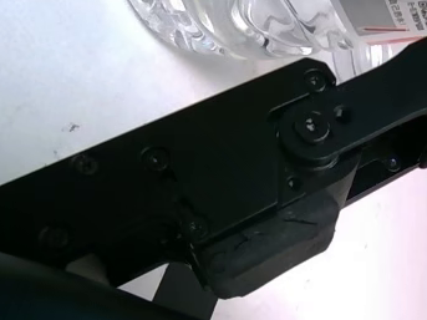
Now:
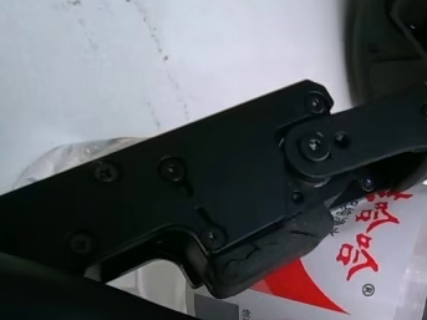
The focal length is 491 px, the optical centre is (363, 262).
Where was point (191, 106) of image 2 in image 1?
out of view
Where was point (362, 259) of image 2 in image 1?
out of view
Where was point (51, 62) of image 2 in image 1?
out of view
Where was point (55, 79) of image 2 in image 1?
out of view
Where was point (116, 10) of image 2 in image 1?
out of view
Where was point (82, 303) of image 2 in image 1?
on the gripper
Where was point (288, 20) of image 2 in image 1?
out of view
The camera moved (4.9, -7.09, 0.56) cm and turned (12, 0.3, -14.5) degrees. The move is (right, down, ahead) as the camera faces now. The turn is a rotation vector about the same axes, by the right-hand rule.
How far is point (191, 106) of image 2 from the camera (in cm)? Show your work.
Same point in image 1: out of view, so can't triangulate
Depth by eye ≈ 19.2 cm
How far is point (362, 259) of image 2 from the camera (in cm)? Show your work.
Same point in image 1: out of view, so can't triangulate
Depth by eye ≈ 9.8 cm
